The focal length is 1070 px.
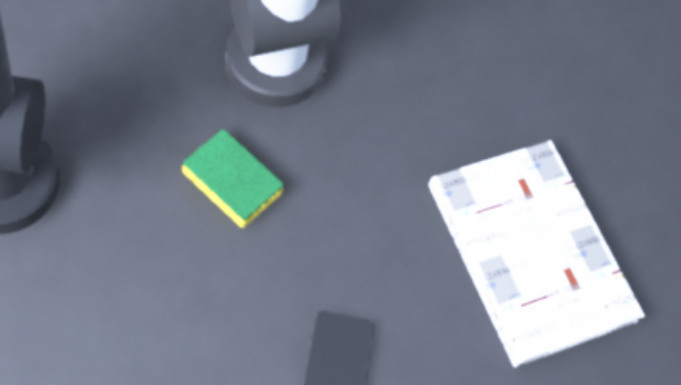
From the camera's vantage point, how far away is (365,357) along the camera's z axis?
3.886 feet

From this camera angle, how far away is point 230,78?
130.8 centimetres

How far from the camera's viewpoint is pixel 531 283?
4.061 feet

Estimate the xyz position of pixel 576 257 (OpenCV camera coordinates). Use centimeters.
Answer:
(27.6, 7.5, 126.0)

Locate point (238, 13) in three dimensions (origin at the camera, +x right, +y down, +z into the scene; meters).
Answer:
(-0.117, -0.206, 1.223)

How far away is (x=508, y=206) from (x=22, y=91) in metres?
0.57

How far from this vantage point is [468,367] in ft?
3.95

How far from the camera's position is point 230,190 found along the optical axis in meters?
1.23

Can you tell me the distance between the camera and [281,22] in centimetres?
118.4

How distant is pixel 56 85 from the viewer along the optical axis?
1.28m

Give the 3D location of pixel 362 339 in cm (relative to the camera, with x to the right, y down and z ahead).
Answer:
(2.4, 16.2, 119.3)

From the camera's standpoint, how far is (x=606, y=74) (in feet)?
4.61

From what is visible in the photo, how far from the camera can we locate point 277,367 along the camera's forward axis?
3.854ft
